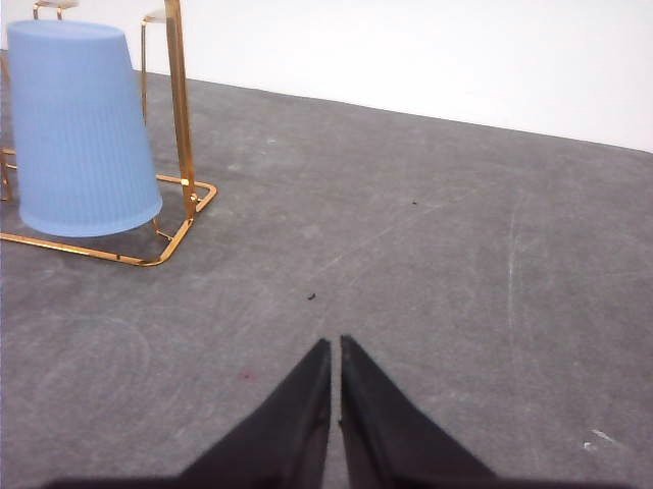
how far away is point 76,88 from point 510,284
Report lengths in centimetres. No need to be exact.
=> Straight line: 31cm.
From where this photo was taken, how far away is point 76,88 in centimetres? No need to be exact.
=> Approximately 24cm.
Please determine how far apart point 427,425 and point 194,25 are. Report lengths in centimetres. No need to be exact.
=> About 71cm apart.
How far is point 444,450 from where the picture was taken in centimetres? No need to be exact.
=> Roughly 7cm.
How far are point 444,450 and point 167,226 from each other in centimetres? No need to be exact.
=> About 33cm apart.
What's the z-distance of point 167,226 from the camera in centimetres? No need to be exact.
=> The camera is 36cm from point 167,226.
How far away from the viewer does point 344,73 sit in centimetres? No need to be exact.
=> Roughly 66cm from the viewpoint.
